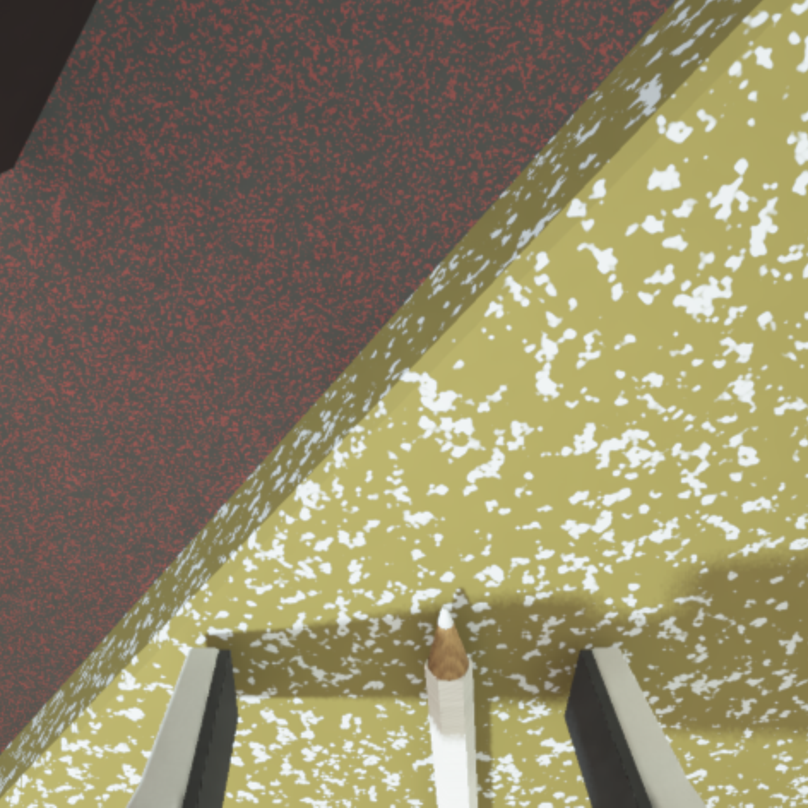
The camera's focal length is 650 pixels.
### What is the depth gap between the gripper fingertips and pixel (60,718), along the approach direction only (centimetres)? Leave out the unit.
1.7

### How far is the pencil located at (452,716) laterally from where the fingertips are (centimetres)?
right: 0.9

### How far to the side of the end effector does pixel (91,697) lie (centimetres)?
left: 7.0

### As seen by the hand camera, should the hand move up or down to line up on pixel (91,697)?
down

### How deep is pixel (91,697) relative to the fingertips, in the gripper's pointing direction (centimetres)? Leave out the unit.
1.0

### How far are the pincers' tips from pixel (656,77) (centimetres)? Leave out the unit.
11.5

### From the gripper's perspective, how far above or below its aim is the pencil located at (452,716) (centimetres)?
down: 0.2

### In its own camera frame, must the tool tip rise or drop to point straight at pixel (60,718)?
down

